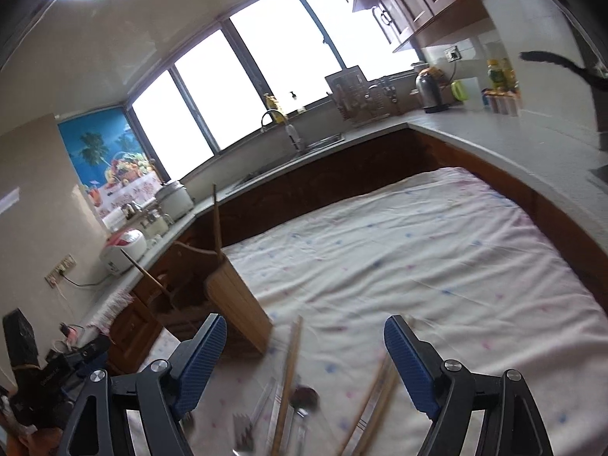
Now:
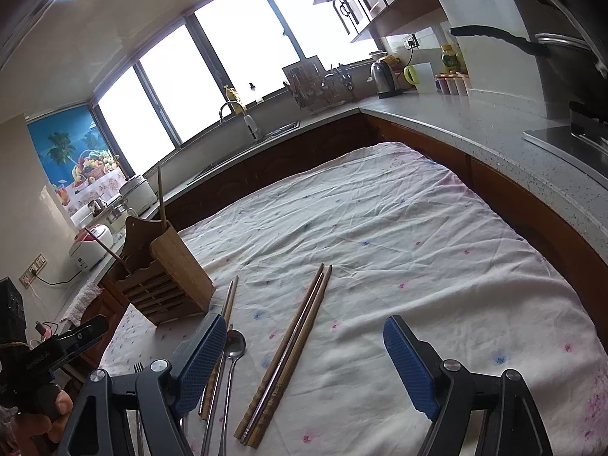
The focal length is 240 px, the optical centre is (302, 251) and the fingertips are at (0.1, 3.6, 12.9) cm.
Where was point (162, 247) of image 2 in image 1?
[219, 287]
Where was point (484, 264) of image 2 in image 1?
[559, 323]
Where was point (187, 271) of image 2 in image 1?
[245, 312]
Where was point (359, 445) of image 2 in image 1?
out of view
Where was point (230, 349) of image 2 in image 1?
[302, 406]
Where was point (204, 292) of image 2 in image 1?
[262, 332]
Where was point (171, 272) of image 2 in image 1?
[228, 315]
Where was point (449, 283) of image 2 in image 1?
[528, 344]
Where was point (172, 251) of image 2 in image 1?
[230, 291]
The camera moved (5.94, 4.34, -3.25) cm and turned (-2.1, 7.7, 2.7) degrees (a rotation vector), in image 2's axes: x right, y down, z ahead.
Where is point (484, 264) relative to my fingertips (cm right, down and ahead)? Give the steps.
Same point in image 1: (559, 323)
Lens distortion: too large to triangulate
Depth ≈ 19.3 cm
Right of the camera ≈ 18.5 cm
Down from the camera ≈ 1.3 cm
Offset = (right, down, depth) − fingertips = (18.5, 1.3, 19.3) − (0.1, 3.6, 12.9) = (18.4, -2.3, 6.4) cm
Between the fingers? no
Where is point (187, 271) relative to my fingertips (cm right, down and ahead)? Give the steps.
Same point in image 1: (245, 312)
Lens distortion: small
With the camera's turn undone = (245, 312) rotated by (2.1, -7.7, -2.7) degrees = (213, 308)
Parallax in y = 308 − 271 = 37 px
Pixels from centre = 308 − 251 = 57 px
Depth = (focal length × move down − pixels from centre × move ahead) ÷ parallax = (240 × 4.34 − 57 × (-3.25)) ÷ 37 = (1041.6 − (-185.25)) ÷ 37 = 1226.85 ÷ 37 = 33.2 cm
Right of the camera ≈ -17.5 cm
Down from the camera ≈ 3.0 cm
Offset = (right, down, depth) − fingertips = (-17.5, 3.0, 33.2) − (0.1, 3.6, 12.9) = (-17.6, -0.6, 20.3) cm
Between the fingers? no
